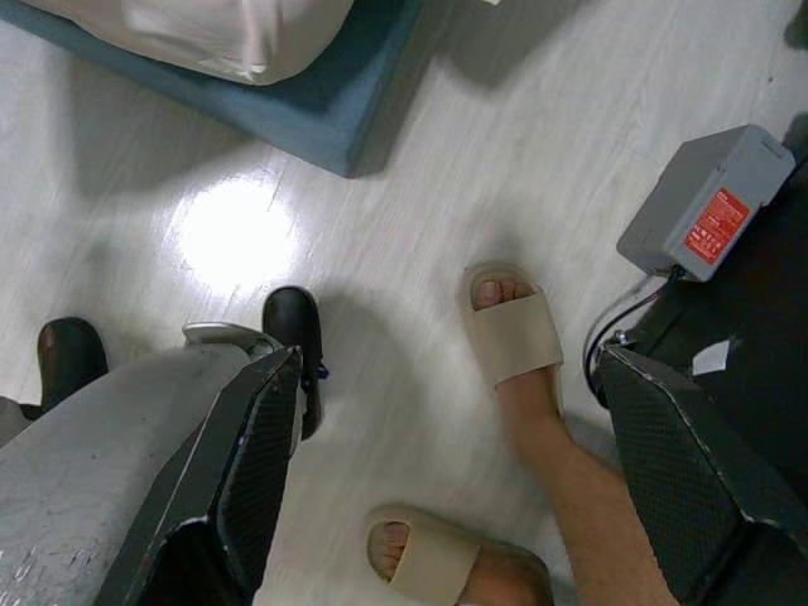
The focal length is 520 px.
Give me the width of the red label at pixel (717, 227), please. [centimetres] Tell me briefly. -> The red label at pixel (717, 227) measures 4.6 centimetres across.
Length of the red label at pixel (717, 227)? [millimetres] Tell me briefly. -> Measured end to end, the red label at pixel (717, 227) is approximately 79 millimetres.
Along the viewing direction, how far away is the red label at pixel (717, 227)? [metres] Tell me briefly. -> The range from the camera to the red label at pixel (717, 227) is 0.605 metres.
